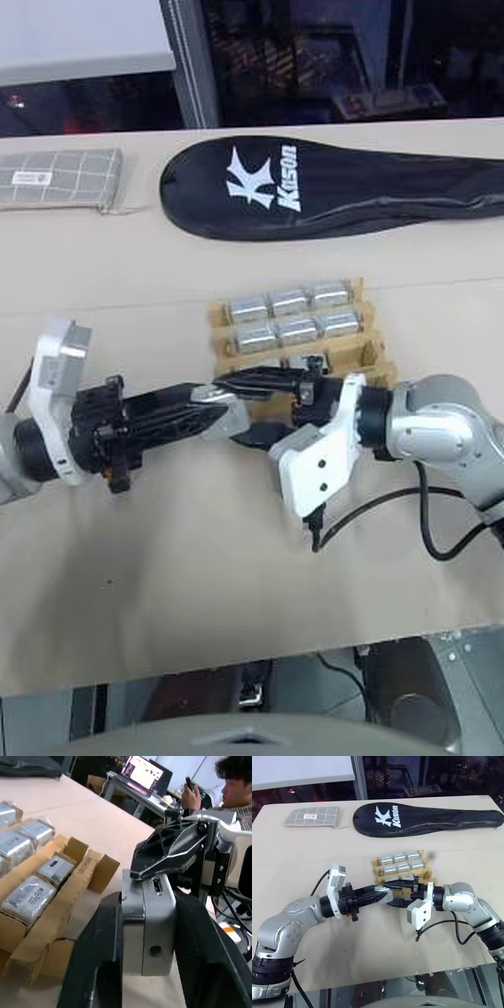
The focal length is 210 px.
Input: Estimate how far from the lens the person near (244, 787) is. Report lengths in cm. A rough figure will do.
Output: 89 cm
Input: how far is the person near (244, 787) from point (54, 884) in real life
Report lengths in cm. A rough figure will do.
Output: 101 cm
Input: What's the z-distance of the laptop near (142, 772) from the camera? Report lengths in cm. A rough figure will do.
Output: 142 cm
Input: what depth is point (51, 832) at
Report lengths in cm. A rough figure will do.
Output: 24 cm
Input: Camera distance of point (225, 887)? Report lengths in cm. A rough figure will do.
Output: 16 cm
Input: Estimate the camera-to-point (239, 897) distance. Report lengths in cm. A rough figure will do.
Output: 16 cm
